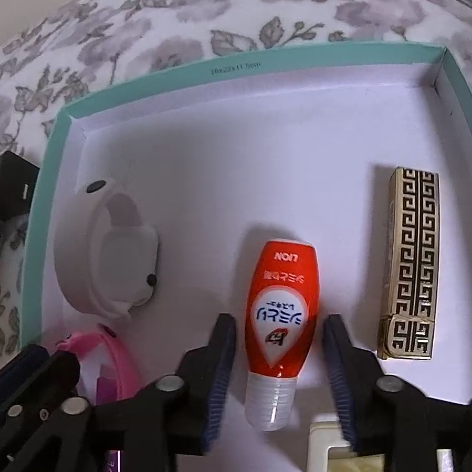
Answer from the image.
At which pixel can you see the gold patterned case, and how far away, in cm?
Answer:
<412, 262>, 12cm
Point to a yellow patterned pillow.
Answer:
This image doesn't seem to have a yellow patterned pillow in it.
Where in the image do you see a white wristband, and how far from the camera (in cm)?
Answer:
<103, 252>, 12cm
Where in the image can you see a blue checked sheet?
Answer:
There isn't a blue checked sheet in this view.
